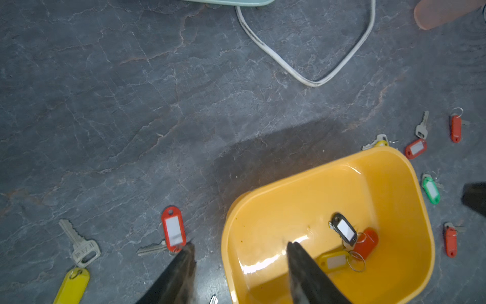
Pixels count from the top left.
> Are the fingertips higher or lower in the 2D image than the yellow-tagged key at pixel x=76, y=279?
higher
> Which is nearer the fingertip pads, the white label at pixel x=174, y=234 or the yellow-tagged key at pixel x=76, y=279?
the white label
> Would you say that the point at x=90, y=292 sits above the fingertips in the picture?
no
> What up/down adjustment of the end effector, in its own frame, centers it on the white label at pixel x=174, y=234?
down by 8.1 cm
